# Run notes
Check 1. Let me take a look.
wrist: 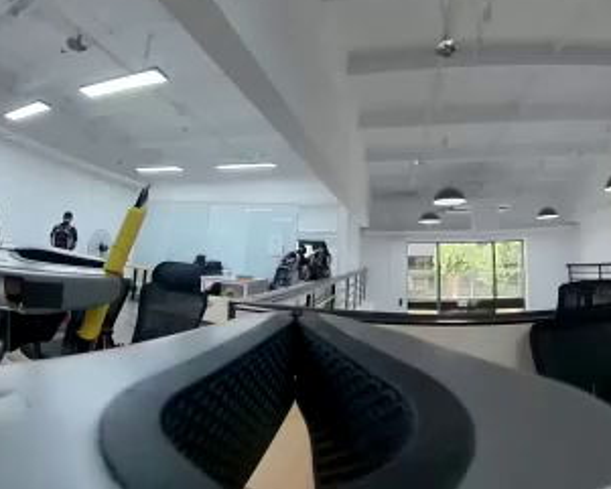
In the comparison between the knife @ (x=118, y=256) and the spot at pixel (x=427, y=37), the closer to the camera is the knife @ (x=118, y=256).
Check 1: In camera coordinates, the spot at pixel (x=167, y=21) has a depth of 263 cm.
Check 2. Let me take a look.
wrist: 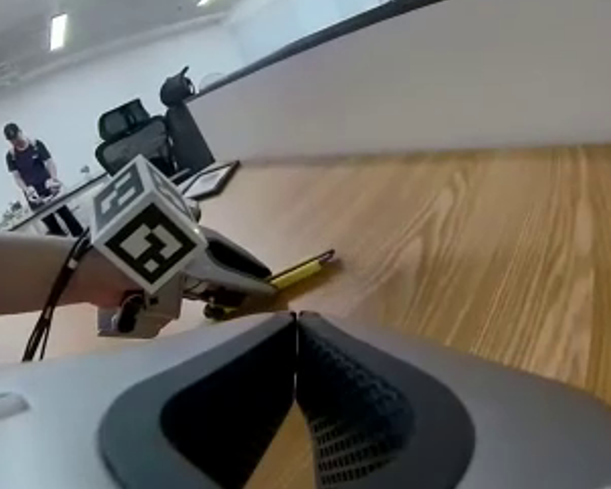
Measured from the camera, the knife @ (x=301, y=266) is 37 cm away.
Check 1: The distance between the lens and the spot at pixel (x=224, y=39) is 114 cm.
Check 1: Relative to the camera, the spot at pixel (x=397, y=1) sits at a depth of 247 cm.
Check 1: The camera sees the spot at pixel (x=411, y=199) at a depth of 722 cm.
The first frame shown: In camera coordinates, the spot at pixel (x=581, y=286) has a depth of 102 cm.
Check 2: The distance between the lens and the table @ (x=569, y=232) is 25 cm.
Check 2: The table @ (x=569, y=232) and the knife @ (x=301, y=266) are 29 cm apart.
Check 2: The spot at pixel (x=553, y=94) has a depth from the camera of 33 cm.
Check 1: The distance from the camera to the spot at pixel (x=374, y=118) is 502 cm.
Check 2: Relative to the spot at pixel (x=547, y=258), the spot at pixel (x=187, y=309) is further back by 18 cm.
